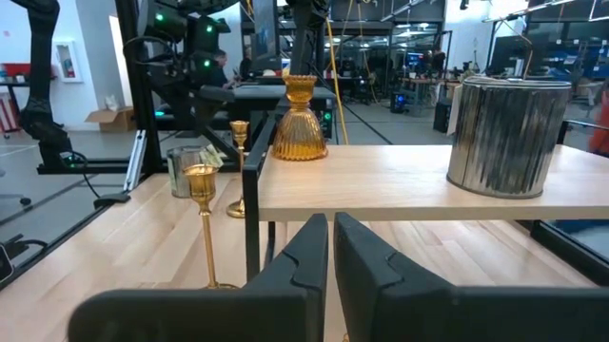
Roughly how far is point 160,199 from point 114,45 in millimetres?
3508

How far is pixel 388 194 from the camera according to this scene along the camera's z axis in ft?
0.85

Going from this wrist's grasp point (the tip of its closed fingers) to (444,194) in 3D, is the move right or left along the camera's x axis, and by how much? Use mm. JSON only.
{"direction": "right", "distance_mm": 110}

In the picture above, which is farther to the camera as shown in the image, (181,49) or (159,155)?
(159,155)

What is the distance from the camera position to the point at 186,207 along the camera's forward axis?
57.2 centimetres

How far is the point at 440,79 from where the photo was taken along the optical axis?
3555 millimetres

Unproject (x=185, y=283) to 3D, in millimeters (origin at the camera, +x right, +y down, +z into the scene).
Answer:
(-142, 135, 372)

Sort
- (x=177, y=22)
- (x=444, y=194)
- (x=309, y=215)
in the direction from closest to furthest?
(x=309, y=215) → (x=444, y=194) → (x=177, y=22)

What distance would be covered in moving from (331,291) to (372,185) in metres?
0.16

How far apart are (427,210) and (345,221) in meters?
0.16

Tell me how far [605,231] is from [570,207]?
30.3cm

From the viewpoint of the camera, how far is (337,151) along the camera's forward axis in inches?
15.17

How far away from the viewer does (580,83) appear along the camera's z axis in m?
3.13

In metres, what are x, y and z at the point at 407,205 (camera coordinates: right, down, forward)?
(0.081, 0.026, 0.238)

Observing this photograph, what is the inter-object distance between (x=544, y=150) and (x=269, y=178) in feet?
0.75

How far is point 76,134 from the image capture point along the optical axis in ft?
10.15

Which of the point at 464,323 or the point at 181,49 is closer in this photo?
the point at 464,323

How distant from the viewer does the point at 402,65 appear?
3.66m

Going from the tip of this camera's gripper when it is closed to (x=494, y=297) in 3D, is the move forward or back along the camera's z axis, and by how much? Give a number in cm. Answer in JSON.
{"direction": "back", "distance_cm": 7.4}

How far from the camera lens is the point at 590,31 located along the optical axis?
119.35 inches

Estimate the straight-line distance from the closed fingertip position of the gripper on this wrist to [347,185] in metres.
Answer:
0.17

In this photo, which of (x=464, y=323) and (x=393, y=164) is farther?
(x=393, y=164)

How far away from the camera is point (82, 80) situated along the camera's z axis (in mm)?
3027

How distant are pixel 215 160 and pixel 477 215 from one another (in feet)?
1.66

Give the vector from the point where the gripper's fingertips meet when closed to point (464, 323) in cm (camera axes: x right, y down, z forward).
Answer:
(0.8, -0.1, -7.3)

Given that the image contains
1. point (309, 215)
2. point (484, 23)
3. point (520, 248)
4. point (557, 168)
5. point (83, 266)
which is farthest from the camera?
point (484, 23)

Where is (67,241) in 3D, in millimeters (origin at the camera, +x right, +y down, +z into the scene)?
(-353, 105, 459)
